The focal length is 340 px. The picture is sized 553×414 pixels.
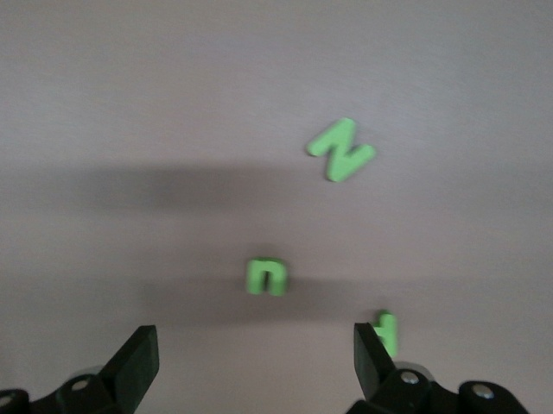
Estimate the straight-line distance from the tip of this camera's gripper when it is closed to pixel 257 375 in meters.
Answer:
0.097

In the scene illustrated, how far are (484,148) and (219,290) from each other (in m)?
0.195

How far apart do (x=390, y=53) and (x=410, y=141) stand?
55mm

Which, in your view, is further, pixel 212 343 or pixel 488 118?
pixel 212 343

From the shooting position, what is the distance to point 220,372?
0.239 meters

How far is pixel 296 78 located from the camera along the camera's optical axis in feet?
0.669

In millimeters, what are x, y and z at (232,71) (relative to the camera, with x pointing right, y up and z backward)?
(-28, 84, -204)

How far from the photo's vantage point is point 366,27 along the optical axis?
0.198 meters

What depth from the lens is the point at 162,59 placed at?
0.667 ft

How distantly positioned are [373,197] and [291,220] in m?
0.055

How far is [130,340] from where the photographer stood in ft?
0.434

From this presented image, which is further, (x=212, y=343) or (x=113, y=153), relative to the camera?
(x=212, y=343)

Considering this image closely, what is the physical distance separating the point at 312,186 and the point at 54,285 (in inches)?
7.48

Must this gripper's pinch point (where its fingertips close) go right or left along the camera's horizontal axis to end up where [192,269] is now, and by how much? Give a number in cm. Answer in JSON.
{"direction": "left", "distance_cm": 4.7}

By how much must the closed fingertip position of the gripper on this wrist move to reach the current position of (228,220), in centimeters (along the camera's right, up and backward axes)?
(-2.2, 5.2, -5.6)

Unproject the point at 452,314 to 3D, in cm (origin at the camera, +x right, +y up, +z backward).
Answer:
(12.0, -7.3, -22.9)

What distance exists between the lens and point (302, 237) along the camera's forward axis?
221 mm

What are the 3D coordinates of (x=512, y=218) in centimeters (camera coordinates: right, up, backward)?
(15.3, -0.7, -21.6)

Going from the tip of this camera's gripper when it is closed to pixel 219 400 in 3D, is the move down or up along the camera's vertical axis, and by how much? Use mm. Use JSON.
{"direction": "down", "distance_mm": 81}

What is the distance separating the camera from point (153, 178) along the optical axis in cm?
21.6

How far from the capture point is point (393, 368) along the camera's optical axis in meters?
0.113

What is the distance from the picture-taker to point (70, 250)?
225mm

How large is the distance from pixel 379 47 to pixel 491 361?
22.7 cm

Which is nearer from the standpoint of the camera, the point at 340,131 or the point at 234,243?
the point at 340,131

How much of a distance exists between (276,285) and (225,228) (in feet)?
0.165
